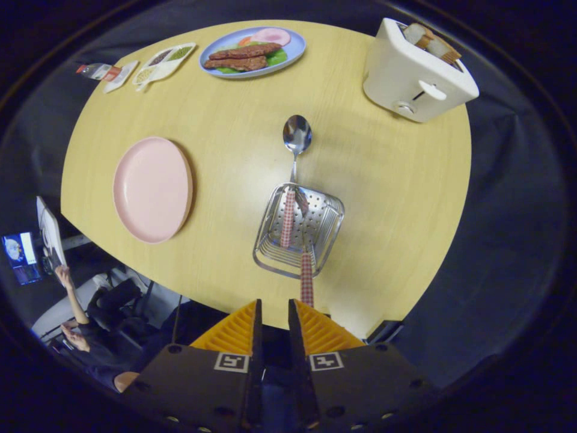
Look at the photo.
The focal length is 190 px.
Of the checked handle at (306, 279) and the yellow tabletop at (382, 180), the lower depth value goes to the checked handle.
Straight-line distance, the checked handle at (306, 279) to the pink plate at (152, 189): 33 centimetres.
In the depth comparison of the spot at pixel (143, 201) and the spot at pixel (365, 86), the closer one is the spot at pixel (365, 86).
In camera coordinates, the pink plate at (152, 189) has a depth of 30 centimetres.
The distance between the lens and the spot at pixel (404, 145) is 26 centimetres.
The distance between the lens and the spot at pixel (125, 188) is 29 centimetres.
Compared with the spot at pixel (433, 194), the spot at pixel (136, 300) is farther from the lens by 107 centimetres.
